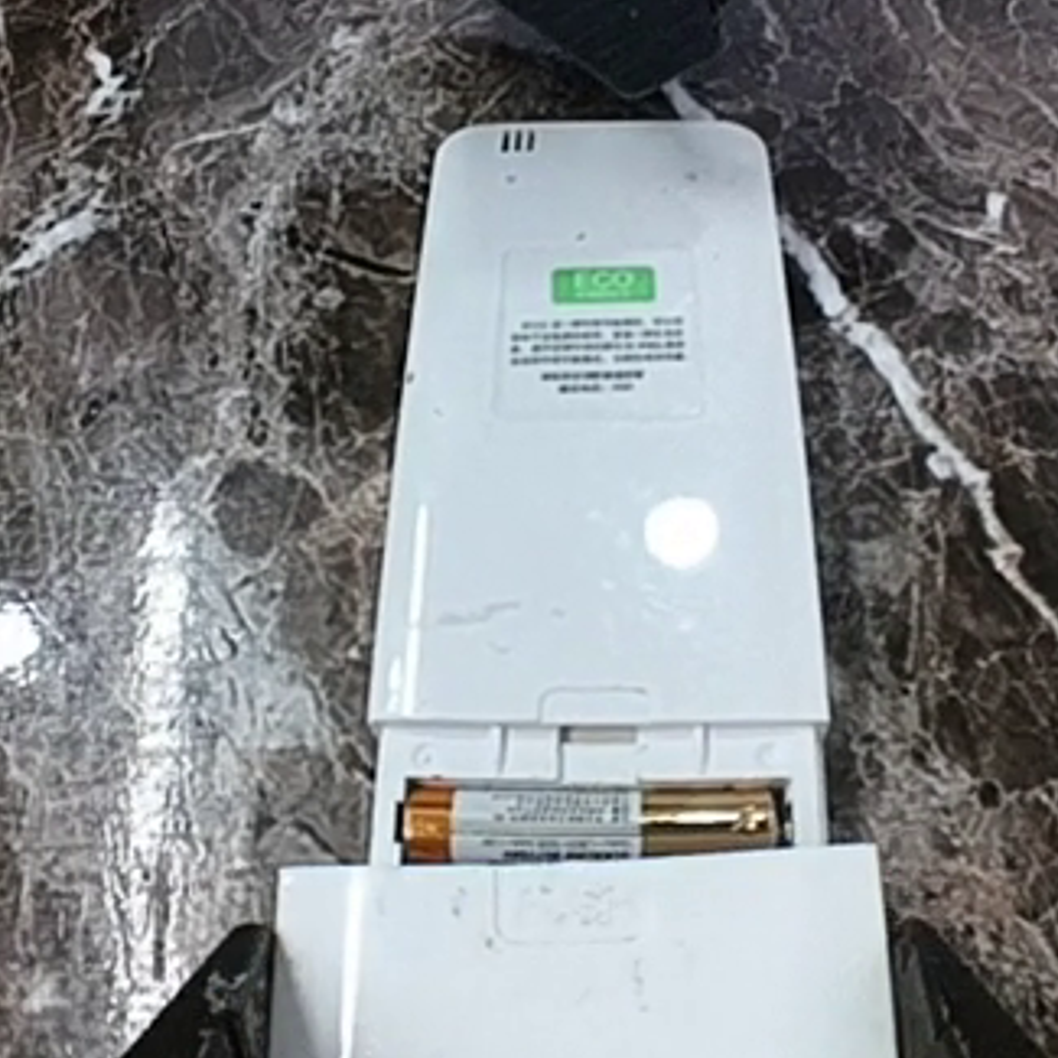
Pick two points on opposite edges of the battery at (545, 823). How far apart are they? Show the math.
Real size ≈ 4.4 cm
Opposite edges: (398, 823), (786, 823)
Size in the image = 786 − 398 = 388 px
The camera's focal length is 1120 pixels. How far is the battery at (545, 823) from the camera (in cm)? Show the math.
Depth = focal length × real size / size in the image = 1120 × 4.4 / 388 = 12.7 cm
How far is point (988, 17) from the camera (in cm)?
22.6
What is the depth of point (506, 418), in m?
0.147
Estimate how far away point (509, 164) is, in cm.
17.5
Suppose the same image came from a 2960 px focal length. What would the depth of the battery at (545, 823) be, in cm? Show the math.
Depth = focal length × real size / size in the image = 2960 × 4.4 / 388 = 33.6 cm
